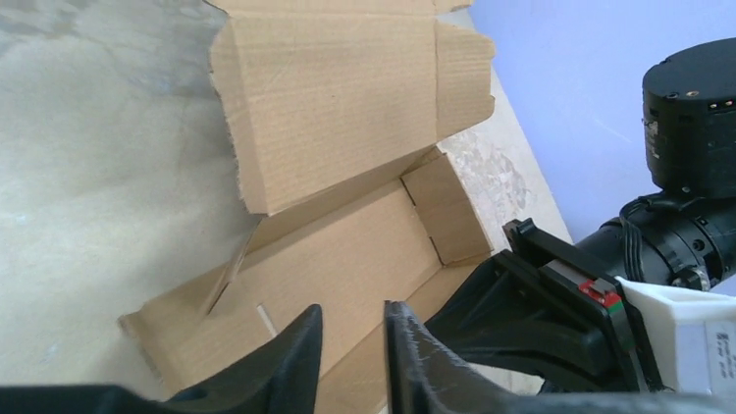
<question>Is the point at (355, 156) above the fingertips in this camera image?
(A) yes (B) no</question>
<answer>(A) yes</answer>
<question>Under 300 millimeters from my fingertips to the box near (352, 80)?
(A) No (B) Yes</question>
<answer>(B) Yes</answer>
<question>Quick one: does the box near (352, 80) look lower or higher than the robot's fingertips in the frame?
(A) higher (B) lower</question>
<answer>(A) higher</answer>
